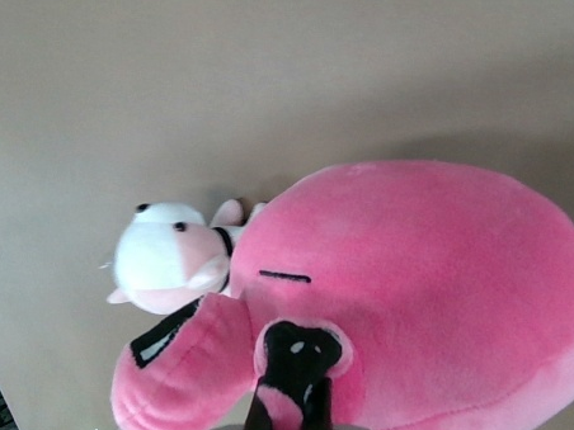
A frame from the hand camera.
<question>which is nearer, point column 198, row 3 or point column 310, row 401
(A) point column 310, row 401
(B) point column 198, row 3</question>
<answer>A</answer>
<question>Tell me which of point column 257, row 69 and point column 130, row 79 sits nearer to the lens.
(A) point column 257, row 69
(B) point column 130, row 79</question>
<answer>A</answer>
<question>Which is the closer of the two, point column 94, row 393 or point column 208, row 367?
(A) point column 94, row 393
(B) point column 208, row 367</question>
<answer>B</answer>
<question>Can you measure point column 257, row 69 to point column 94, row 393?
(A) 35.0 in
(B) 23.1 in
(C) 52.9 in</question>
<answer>A</answer>
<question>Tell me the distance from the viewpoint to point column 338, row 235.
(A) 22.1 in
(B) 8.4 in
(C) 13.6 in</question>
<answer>B</answer>
